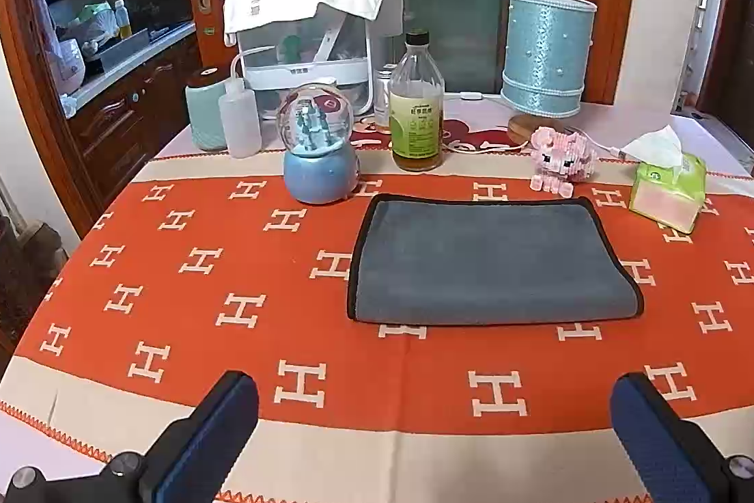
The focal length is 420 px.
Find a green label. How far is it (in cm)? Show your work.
Location: (415, 118)
Opposite edges: (390, 126), (441, 126)
Size in the image = 441 - 390 = 51 px
Actual size ~ 7.0 cm
Depth = focal length * actual size / size in the image = 420 * 7.0 / 51 = 57.6 cm
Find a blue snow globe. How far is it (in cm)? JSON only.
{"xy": [316, 115], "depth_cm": 48.4}
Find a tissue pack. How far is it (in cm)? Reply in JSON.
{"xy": [669, 198], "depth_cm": 49.1}
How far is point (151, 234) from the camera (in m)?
0.497
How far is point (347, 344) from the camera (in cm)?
38.3
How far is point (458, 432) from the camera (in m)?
0.321
